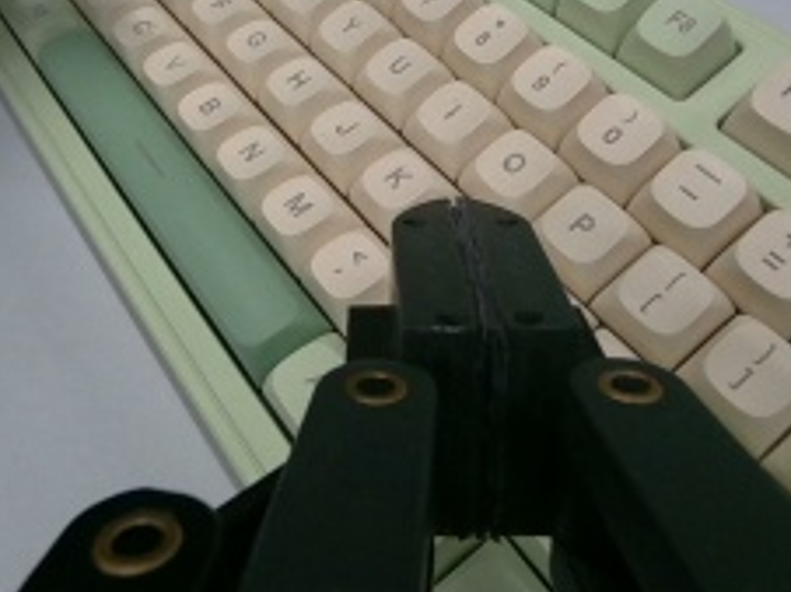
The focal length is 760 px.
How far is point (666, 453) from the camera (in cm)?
5.8
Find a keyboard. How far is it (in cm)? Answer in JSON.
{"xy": [344, 40], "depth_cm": 17.9}
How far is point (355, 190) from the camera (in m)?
0.16
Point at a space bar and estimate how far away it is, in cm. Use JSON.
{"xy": [267, 320], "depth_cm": 14.5}
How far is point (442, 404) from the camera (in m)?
0.07
